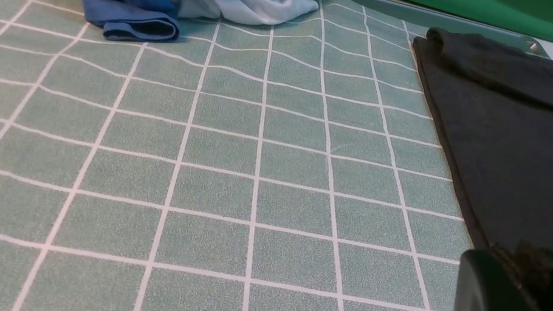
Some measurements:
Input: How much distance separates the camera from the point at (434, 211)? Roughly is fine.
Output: Roughly 0.36 meters
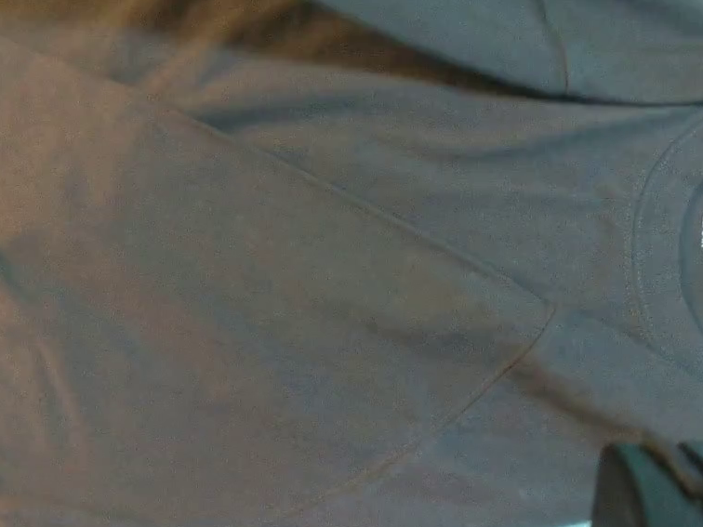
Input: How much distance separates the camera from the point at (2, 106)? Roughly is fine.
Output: Roughly 0.37 meters
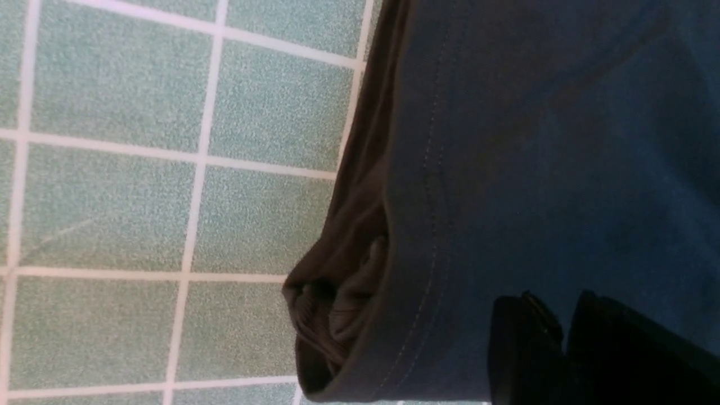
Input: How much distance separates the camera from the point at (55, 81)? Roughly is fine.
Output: Roughly 0.14 meters
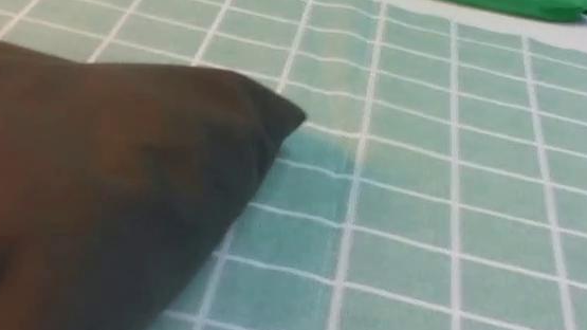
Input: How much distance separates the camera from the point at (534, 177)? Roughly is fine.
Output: Roughly 0.48 meters
